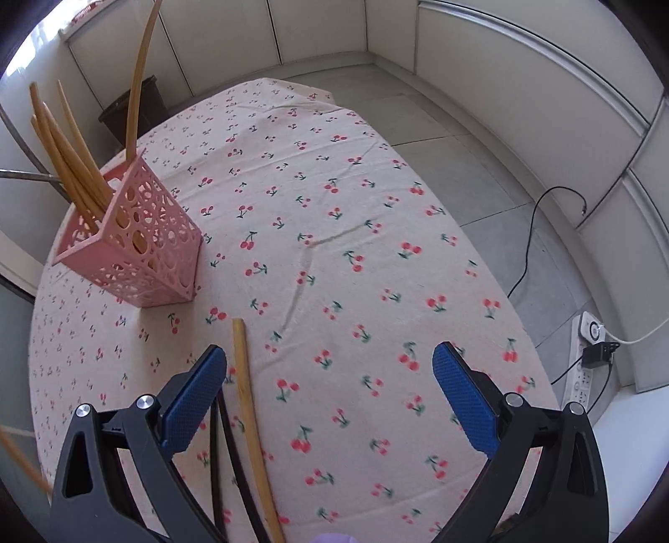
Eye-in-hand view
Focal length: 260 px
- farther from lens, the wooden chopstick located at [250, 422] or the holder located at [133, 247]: The wooden chopstick
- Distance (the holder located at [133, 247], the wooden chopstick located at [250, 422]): 0.129 meters
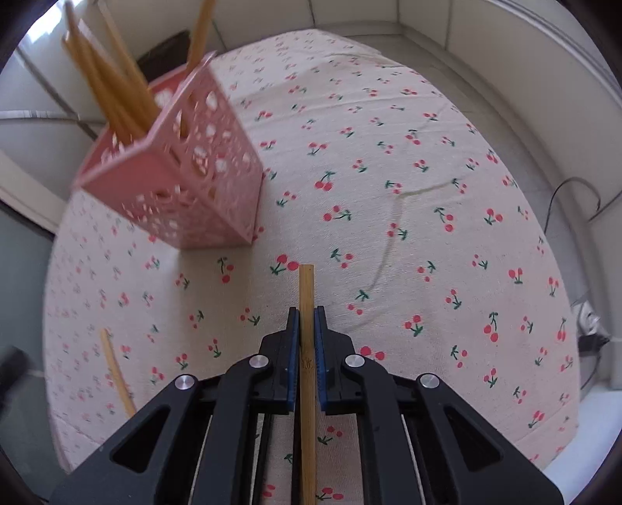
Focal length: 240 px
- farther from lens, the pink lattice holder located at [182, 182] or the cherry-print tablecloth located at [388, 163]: The cherry-print tablecloth
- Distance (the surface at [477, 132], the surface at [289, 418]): 0.270 meters
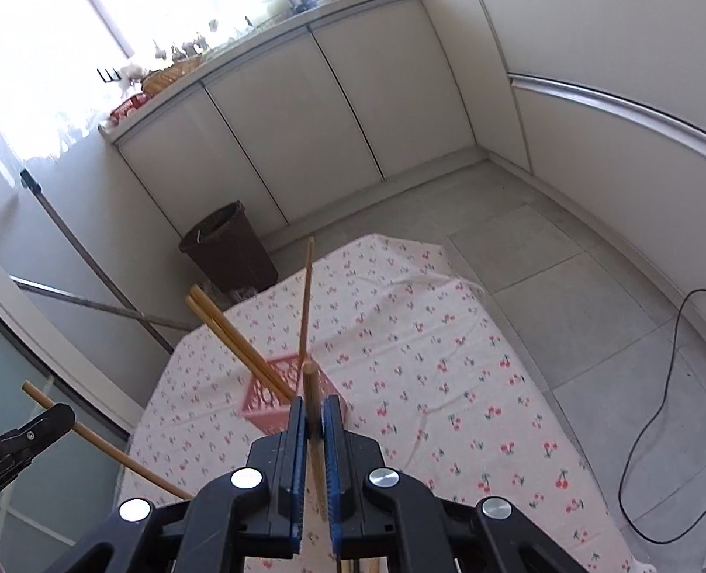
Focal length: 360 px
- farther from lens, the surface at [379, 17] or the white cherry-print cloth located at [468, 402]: The surface at [379, 17]
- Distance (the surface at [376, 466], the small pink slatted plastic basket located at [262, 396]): 0.314 meters
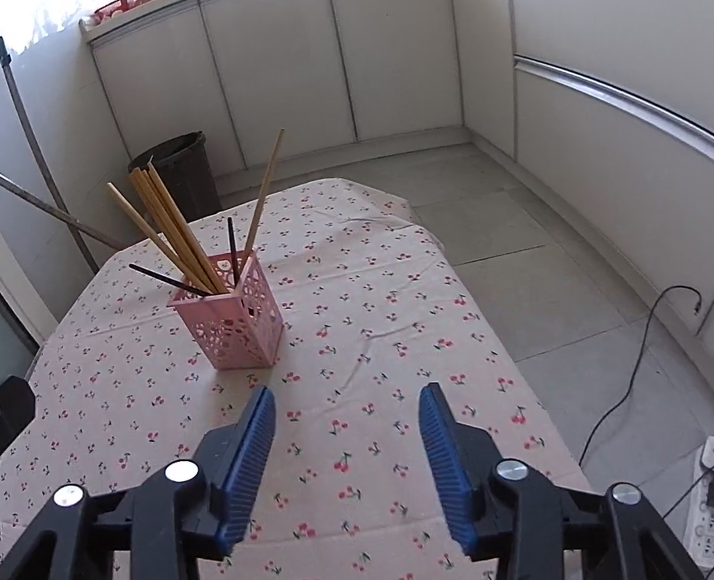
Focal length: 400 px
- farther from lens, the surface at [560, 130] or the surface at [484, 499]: The surface at [560, 130]
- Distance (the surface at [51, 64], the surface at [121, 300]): 0.813 meters
